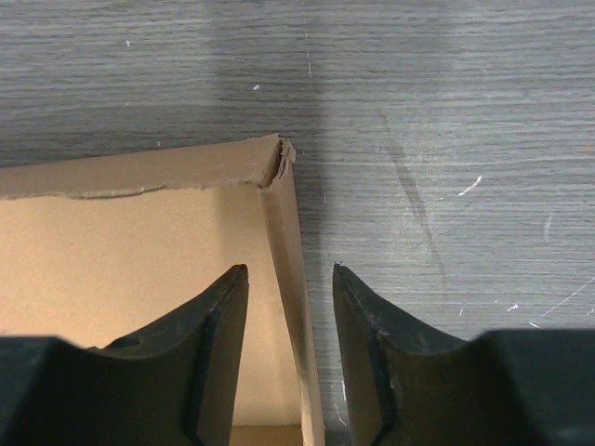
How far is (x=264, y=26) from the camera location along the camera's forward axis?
0.139 metres

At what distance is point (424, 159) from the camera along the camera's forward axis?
0.514 feet

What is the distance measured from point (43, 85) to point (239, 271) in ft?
0.384

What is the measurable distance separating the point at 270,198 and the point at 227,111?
0.210 ft

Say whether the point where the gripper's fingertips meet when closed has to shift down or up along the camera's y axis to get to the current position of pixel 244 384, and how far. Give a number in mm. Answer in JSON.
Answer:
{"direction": "down", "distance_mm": 76}

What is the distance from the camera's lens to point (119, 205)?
174 mm

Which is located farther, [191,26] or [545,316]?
[545,316]

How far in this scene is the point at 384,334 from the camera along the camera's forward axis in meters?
0.077

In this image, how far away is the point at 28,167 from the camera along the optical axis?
0.548 ft

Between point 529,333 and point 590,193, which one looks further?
point 590,193

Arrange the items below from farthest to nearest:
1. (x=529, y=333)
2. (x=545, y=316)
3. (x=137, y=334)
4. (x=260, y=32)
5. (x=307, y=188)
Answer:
(x=545, y=316)
(x=307, y=188)
(x=260, y=32)
(x=137, y=334)
(x=529, y=333)

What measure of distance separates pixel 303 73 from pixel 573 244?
14.7 centimetres

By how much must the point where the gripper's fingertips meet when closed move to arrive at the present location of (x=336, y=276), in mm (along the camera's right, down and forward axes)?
(18, 0, -16)

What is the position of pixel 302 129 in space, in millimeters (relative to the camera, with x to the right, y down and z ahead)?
(4, -41, 155)

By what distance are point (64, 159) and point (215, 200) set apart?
0.072 m

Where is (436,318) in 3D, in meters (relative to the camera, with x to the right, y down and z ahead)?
(0.075, 0.048, 0.191)

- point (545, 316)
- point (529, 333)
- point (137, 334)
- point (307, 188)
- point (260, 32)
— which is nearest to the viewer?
point (529, 333)

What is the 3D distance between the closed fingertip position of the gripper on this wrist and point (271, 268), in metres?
0.035

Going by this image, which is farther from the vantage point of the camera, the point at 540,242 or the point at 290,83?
the point at 540,242

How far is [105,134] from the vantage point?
161 millimetres

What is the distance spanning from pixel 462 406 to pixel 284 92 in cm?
13.4

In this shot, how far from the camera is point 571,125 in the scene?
148mm

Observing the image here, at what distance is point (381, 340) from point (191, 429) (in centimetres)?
4.1

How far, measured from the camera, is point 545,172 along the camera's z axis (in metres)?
0.156

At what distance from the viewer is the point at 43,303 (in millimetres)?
201

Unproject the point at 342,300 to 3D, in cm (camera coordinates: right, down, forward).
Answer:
(1.5, 2.2, 11.1)

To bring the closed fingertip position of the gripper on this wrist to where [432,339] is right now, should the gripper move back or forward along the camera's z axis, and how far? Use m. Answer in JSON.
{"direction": "back", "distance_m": 0.076}
